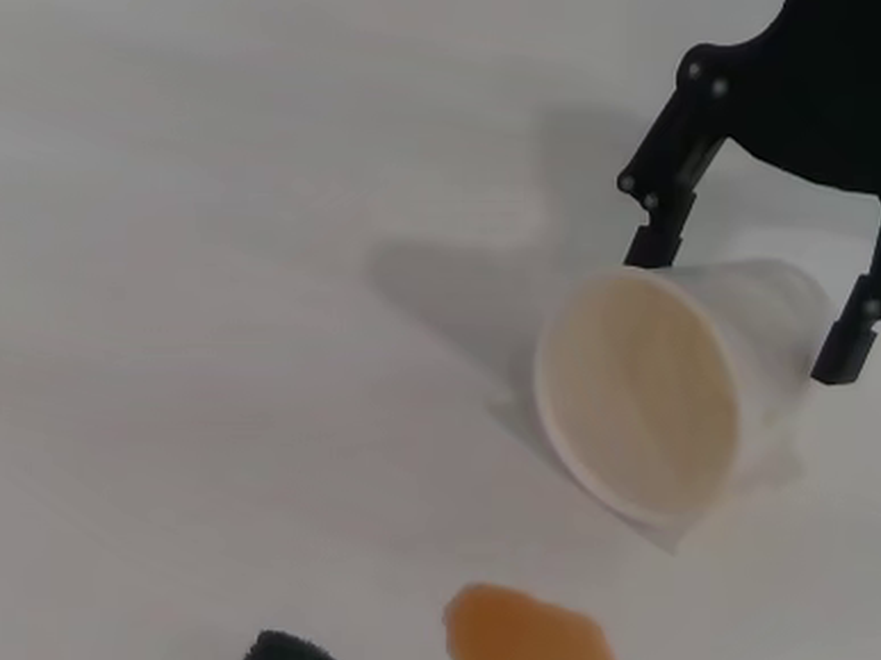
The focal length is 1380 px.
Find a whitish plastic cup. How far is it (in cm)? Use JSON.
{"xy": [670, 372], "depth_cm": 39.8}
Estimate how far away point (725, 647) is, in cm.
36.8
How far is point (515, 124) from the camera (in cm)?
61.7
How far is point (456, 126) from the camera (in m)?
0.60
